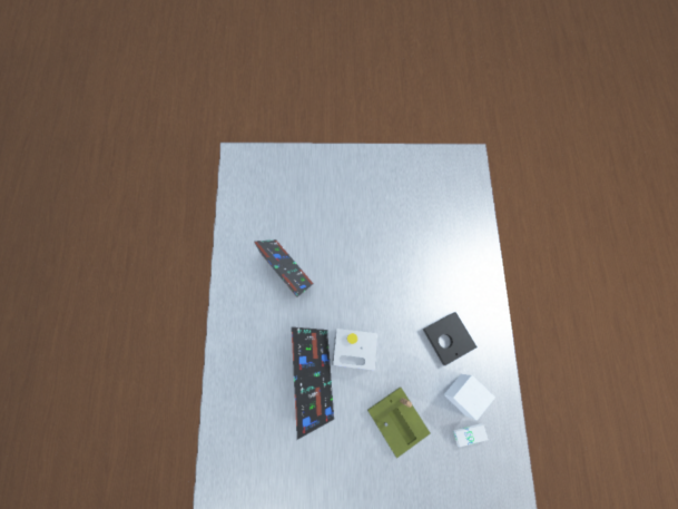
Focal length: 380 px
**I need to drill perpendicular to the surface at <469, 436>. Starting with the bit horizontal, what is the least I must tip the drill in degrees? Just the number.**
89

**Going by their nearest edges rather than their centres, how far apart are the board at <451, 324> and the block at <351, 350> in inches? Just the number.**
3.6

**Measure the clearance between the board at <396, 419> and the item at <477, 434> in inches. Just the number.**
1.7

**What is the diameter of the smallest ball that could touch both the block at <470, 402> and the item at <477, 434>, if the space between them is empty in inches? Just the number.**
0.7

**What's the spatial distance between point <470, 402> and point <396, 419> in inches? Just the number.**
5.1

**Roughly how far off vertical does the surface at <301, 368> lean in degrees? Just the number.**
22

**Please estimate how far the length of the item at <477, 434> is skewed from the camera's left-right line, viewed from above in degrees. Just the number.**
13

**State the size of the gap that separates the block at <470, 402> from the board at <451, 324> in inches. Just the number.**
1.1

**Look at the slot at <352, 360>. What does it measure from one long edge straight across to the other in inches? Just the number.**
0.5

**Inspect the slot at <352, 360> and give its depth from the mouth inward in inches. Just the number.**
0.5

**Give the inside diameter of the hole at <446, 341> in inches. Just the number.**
1.0

